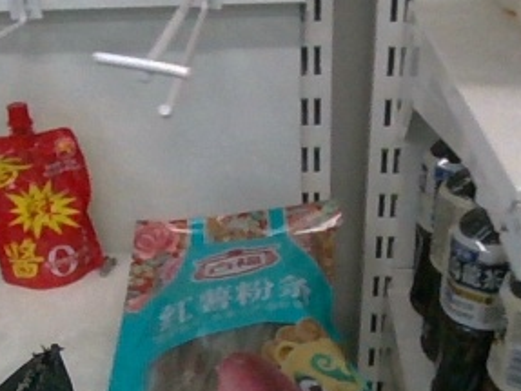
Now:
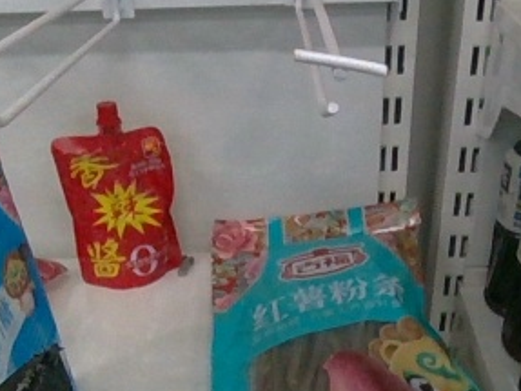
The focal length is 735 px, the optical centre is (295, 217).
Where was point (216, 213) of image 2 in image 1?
[140, 214]
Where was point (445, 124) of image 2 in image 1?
[369, 125]
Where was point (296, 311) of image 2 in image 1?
[200, 312]
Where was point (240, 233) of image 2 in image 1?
[162, 234]
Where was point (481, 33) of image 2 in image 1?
[396, 34]
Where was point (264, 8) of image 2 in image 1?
[175, 9]
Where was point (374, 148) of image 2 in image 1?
[296, 148]
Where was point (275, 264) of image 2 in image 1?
[190, 265]
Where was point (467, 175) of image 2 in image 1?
[390, 176]
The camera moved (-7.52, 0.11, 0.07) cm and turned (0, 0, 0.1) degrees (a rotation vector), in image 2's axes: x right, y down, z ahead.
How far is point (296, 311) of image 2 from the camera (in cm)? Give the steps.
Same point in image 1: (200, 312)
Lens distortion: small
Without the rotation = (200, 312) rotated by (0, 0, -0.1) degrees = (200, 312)
Shift in x = 200 − 296 = -96 px
Pixels from centre = 200 − 295 = -95 px
Depth = (focal length × move right − pixels from centre × move ahead) ÷ shift = (735 × (-7.52) − (-95) × 0.07) ÷ (-96) = (-5527.2 − (-6.65)) ÷ (-96) = -5520.55 ÷ (-96) = 57.5 cm
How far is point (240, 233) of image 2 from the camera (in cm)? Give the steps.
Same point in image 1: (162, 234)
Lens distortion: small
Without the rotation = (162, 234) rotated by (0, 0, -0.1) degrees = (162, 234)
Shift in x = 162 − 240 = -78 px
Pixels from centre = 162 − 295 = -133 px
Depth = (focal length × move right − pixels from centre × move ahead) ÷ shift = (735 × (-7.52) − (-133) × 0.07) ÷ (-78) = (-5527.2 − (-9.31)) ÷ (-78) = -5517.89 ÷ (-78) = 70.7 cm
